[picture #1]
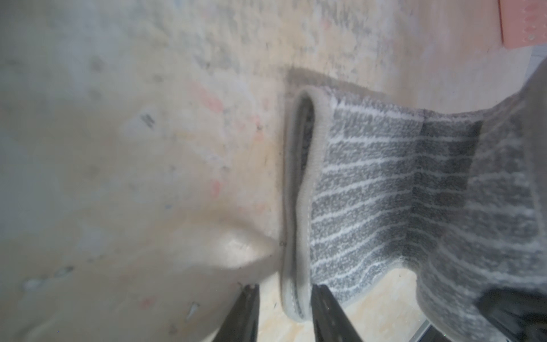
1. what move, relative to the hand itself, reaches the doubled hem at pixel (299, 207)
0.9 centimeters to the right, 3.9 centimeters up and 0.8 centimeters forward, relative to the hand.
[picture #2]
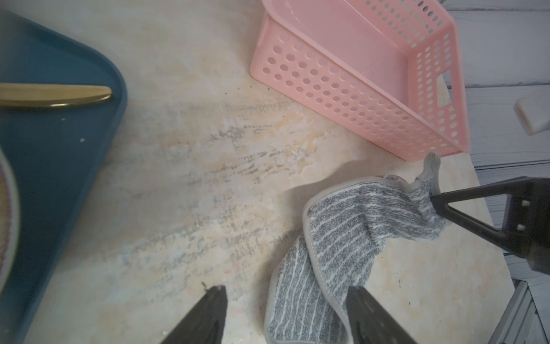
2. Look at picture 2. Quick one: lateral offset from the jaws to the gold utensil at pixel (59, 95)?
16.1 centimeters to the left, more or less.
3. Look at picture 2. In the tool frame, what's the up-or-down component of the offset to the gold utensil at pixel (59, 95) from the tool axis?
The gold utensil at pixel (59, 95) is 7.6 centimeters up.
